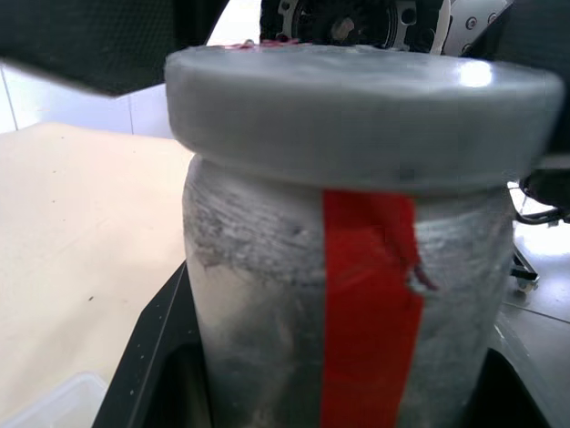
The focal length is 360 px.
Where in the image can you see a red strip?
[370, 303]

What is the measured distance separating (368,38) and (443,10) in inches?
1.06

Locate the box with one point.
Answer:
[46,407]

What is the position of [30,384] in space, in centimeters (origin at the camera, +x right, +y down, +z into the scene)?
(-14.5, 9.7, 20.1)

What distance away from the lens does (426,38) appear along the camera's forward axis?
12.9cm

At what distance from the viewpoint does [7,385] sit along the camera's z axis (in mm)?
199

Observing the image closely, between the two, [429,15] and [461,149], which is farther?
[429,15]

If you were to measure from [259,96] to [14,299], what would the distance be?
0.990 ft

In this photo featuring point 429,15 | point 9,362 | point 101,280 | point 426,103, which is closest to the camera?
point 426,103

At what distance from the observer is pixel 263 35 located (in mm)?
140

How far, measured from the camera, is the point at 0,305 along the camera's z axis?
25.6 cm

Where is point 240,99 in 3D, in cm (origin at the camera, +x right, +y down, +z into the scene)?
(-0.6, -1.7, 5.2)

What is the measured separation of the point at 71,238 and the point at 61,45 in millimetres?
332

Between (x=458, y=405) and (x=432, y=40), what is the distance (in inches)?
4.71

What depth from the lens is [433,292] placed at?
58 millimetres

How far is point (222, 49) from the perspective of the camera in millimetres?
65

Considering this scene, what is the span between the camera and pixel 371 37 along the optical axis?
0.131 meters

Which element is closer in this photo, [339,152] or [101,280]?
[339,152]

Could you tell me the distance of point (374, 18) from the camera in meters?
0.127
